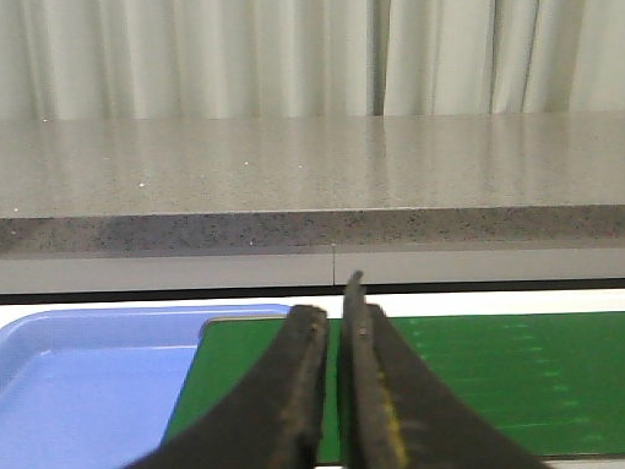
What is the true 3D distance from the surface at (188, 415) to the blue tray located at (44, 415)?
a) 4.8 in
b) 9.7 in
c) 3.3 in
d) 6.8 in

d) 6.8 in

Compute the depth of the blue tray located at (44, 415) in camera coordinates.
a) 80.3 in
b) 38.3 in
c) 18.2 in

c) 18.2 in

Can you tell how far the surface at (291, 212) is from the camera?
a) 42.2 in
b) 23.9 in

b) 23.9 in

